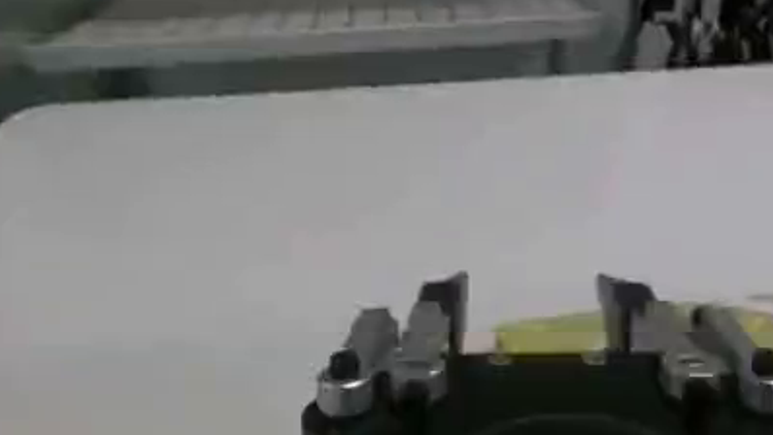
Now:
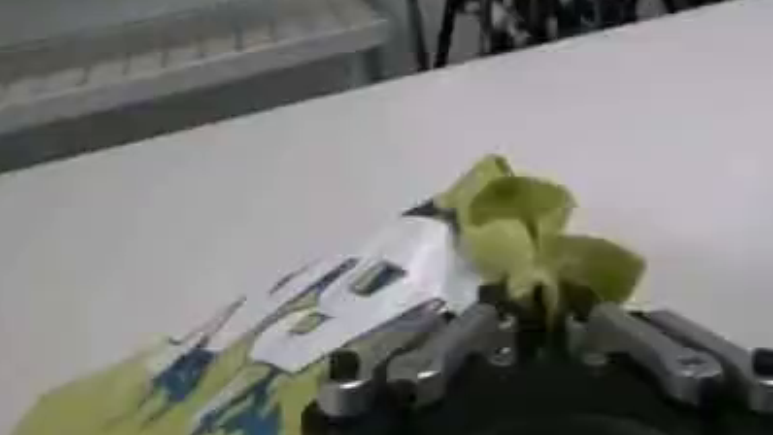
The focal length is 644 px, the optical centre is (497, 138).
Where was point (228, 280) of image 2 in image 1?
[542, 223]
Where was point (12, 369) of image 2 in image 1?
[369, 259]
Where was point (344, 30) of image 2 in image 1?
[554, 18]
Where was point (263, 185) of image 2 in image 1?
[546, 145]
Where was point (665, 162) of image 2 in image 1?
out of view
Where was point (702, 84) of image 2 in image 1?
out of view
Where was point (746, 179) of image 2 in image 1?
out of view
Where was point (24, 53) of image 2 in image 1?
out of view
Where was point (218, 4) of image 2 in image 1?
out of view
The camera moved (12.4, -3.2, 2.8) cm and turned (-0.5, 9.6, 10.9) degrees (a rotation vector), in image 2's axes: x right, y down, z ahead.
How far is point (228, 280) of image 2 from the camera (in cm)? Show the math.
Same point in image 1: (542, 223)
Lens distortion: small
Corrected for the turn = (542, 223) rotated by (0.5, -9.6, -10.9) degrees = (449, 218)
Parallax in x = 449 - 228 = 221 px
Pixels from centre = 449 - 497 = -48 px
Depth = (focal length * move right - pixels from centre * move ahead) / parallax = (644 * 12.4 - (-48) * 2.8) / 221 = (7985.6 - (-134.4)) / 221 = 8120 / 221 = 36.7 cm
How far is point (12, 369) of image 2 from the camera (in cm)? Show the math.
Same point in image 1: (369, 259)
Lens distortion: small
Corrected for the turn = (369, 259) rotated by (0.5, -9.6, -10.9) degrees = (279, 292)
Parallax in x = 279 - 12 = 267 px
Pixels from centre = 279 - 497 = -218 px
Depth = (focal length * move right - pixels from centre * move ahead) / parallax = (644 * 12.4 - (-218) * 2.8) / 267 = (7985.6 - (-610.4)) / 267 = 8596 / 267 = 32.2 cm
